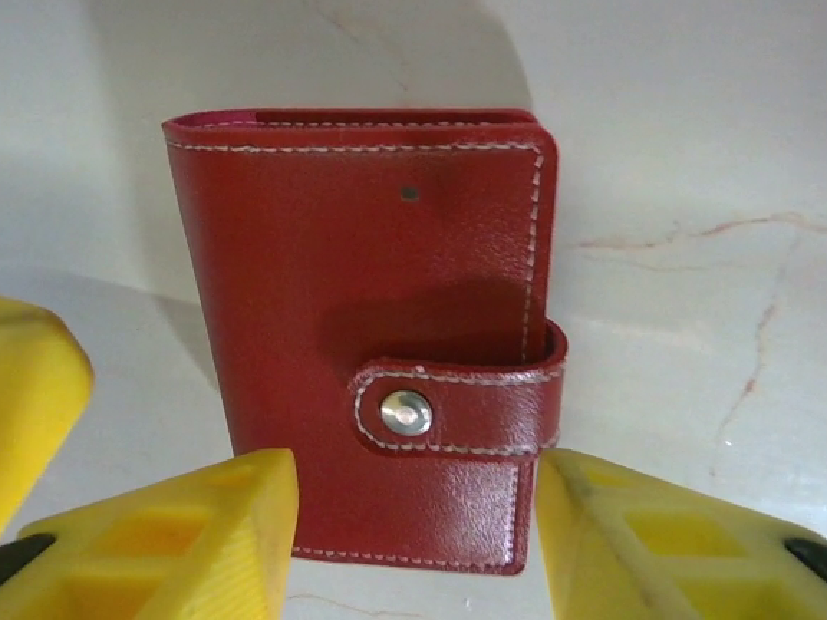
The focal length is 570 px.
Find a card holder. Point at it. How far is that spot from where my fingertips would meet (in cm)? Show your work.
Where the fingertips would meet: at (417, 477), depth: about 9.4 cm
Card holder: at (371, 261), depth: about 10.2 cm
Forward = object depth - fingertip depth = 10.2 - 9.4 = 0.8 cm
Right of the fingertips: about -0.8 cm
Down from the fingertips: about -3.6 cm
Distance = sqrt(forward^2 + right^2 + down^2) = sqrt(0.8^2 + (-0.8)^2 + (-3.6)^2) = 3.8 cm
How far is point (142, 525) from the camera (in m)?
0.071
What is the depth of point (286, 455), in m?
0.087
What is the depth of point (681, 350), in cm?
11.2
